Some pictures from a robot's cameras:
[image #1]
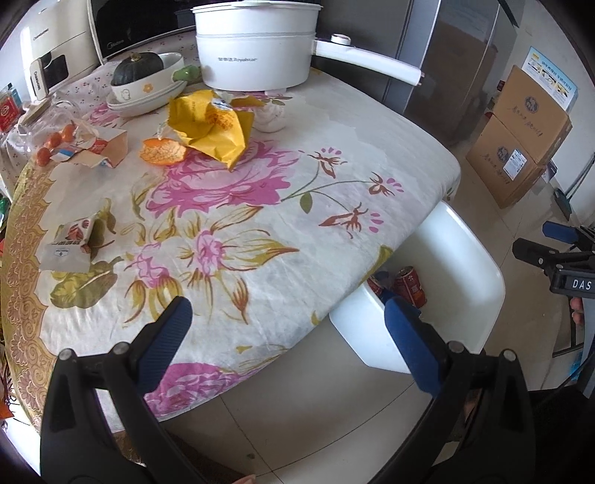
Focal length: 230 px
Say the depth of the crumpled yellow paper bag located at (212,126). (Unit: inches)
Roughly 8.8 inches from the viewpoint.
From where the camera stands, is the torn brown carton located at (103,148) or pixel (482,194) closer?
The torn brown carton located at (103,148) is in front.
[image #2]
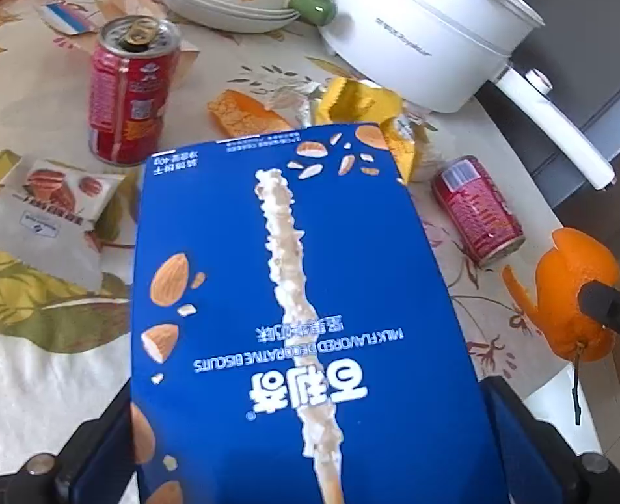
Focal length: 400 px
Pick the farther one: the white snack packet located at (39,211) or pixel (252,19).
It would be pixel (252,19).
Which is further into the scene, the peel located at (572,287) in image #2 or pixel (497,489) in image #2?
The peel located at (572,287) in image #2 is farther.
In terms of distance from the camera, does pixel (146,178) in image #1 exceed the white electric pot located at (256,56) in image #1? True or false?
false
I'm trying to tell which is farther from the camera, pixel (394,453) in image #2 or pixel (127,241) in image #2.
Pixel (127,241) in image #2 is more distant.
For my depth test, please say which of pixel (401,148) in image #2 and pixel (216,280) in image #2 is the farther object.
Probably pixel (401,148) in image #2.
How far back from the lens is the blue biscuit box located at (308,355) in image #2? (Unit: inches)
3.8 inches from the camera.
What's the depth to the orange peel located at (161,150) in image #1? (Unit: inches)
The orange peel located at (161,150) in image #1 sits about 9.3 inches away.
